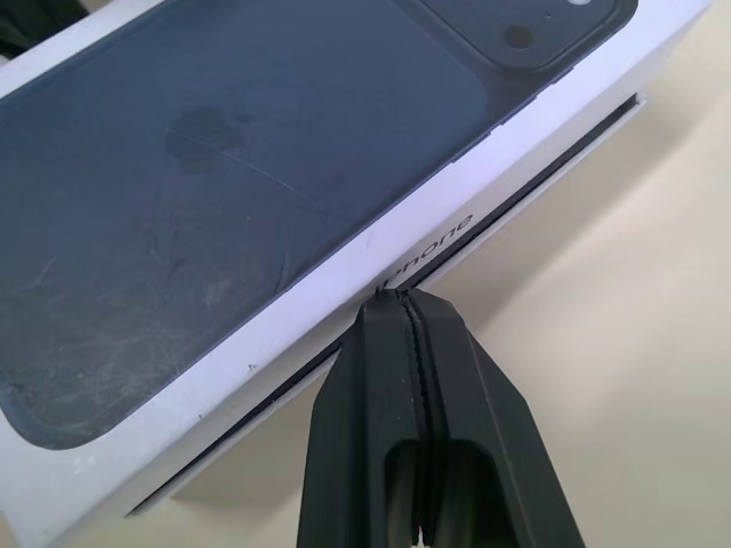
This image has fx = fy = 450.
Question: Please verify whether the lens is less than 8cm from the white box near <536, 172>.
Answer: No.

Question: Could you estimate how far the spot at pixel <374, 19> is from the camera in centimeters?
Answer: 10.6cm.

Question: What is the true 3D distance from the white box near <536, 172> to the spot at pixel <505, 71> in centimeters?
Answer: 2.5cm.

Question: What depth would a depth sensor at the camera report for the spot at pixel <602, 222> in centimeters?
Answer: 13.9cm.

Question: Report the depth value at the spot at pixel <516, 273>. (Unit: centimeters)
Answer: 13.4cm.

Question: Compute the depth of the spot at pixel <505, 71> in camera coordinates. (Unit: centimeters)
Answer: 9.9cm.

